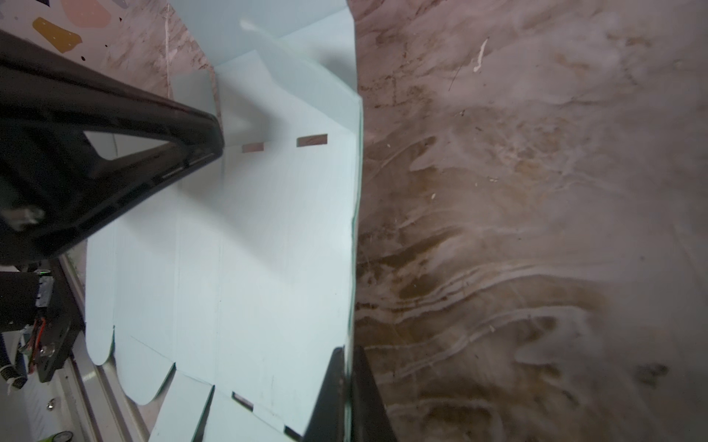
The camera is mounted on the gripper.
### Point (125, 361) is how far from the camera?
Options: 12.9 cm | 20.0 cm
20.0 cm

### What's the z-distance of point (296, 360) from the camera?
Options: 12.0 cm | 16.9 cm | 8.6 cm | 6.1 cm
12.0 cm

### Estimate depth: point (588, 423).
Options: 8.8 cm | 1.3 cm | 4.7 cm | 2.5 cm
8.8 cm

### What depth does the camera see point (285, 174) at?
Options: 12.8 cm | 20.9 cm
12.8 cm

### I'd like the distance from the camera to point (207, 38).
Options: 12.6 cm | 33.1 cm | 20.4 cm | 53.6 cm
12.6 cm

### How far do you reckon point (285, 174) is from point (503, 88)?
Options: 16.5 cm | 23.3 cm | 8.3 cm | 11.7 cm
11.7 cm

